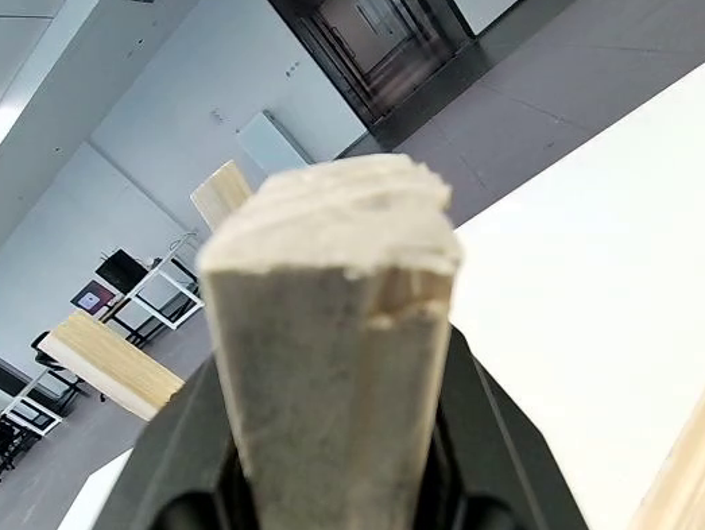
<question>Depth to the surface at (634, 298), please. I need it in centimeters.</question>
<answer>26.7 centimetres</answer>
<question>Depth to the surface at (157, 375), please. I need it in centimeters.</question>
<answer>29.1 centimetres</answer>
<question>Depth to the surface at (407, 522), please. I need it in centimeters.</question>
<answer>6.1 centimetres</answer>
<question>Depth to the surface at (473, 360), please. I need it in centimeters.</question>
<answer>6.9 centimetres</answer>
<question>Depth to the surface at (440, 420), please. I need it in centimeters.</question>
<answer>6.1 centimetres</answer>
